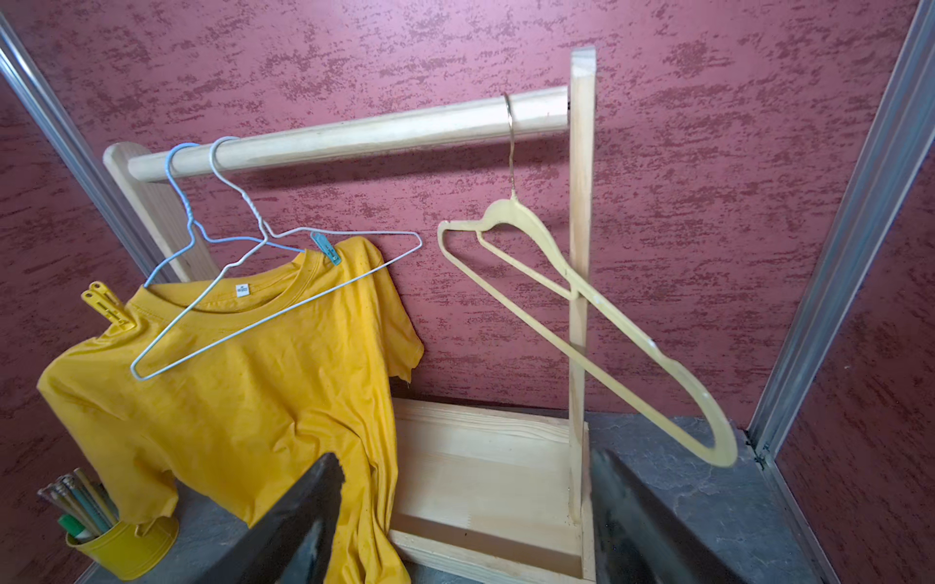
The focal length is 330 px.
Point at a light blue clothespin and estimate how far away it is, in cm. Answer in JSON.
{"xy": [326, 248], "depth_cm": 48.6}
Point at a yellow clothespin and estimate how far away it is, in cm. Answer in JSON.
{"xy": [108, 308], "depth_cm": 35.9}
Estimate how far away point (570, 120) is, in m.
0.242
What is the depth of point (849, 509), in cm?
43.2
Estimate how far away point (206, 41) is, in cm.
45.7
